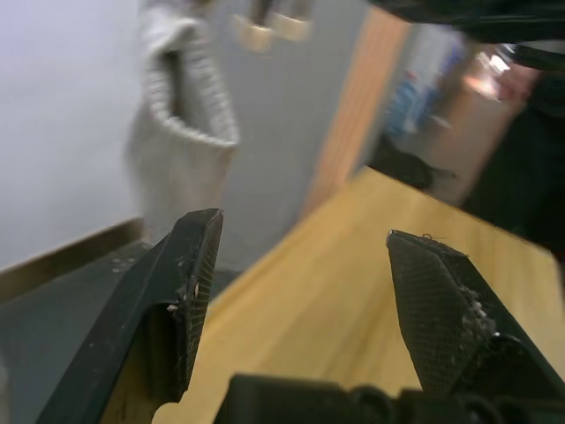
Input: How far does the spot at 243,289 lie from the point of view of this shot? Round it.
Output: Roughly 0.33 m
Input: camera to the spot at 179,281 longer than camera to the spot at 315,309?
Output: No
Input: Quick one: depth of the spot at 301,359? Round it.
Output: Roughly 0.27 m
Input: closer one? the spot at 342,303 / the spot at 169,293
Output: The spot at 169,293
